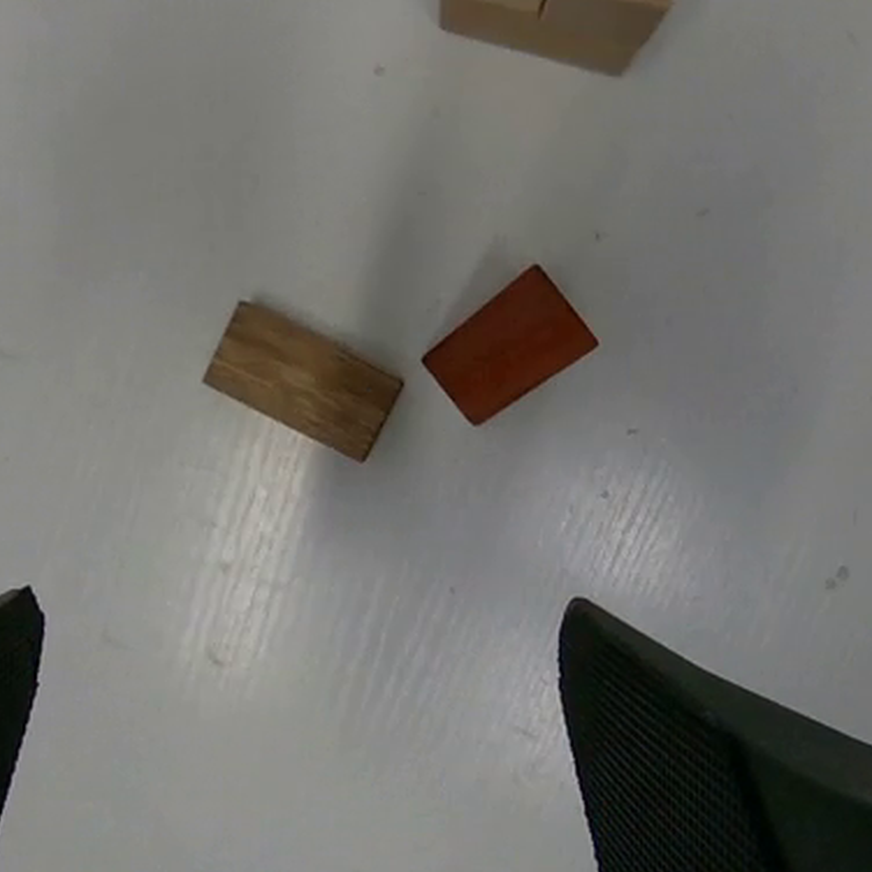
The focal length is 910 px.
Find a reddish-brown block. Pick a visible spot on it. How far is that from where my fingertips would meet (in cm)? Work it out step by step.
Where the fingertips would meet: pixel (294, 617), depth ~ 14.9 cm
Reddish-brown block: pixel (513, 344), depth ~ 27.3 cm
Ahead = object depth - fingertip depth = 27.3 - 14.9 = 12.4 cm
Right of the fingertips ~ 6.1 cm
Down from the fingertips ~ -6.7 cm
Distance = sqrt(ahead**2 + right**2 + down**2) = sqrt(12.4**2 + 6.1**2 + (-6.7)**2) = 15.4 cm
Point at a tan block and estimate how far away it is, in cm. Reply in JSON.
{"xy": [307, 383], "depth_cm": 29.3}
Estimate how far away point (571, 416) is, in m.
0.300
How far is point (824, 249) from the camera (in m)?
0.283
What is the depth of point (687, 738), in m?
0.093
